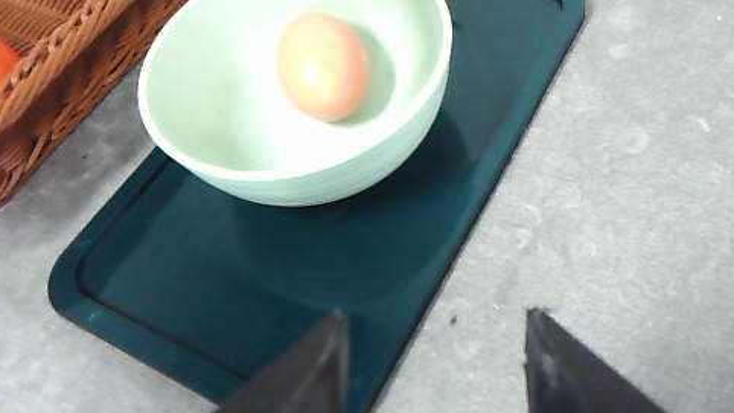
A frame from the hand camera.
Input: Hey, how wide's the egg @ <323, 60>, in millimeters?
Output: About 45 millimeters
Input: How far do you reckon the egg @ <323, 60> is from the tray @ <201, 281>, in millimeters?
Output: About 111 millimeters
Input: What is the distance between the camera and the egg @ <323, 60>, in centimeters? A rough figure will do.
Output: About 31 centimeters
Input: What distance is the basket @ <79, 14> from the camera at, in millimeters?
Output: About 327 millimeters
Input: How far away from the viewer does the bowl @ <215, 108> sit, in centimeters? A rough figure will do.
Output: About 32 centimeters
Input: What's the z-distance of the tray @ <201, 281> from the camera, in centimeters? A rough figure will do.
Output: About 30 centimeters
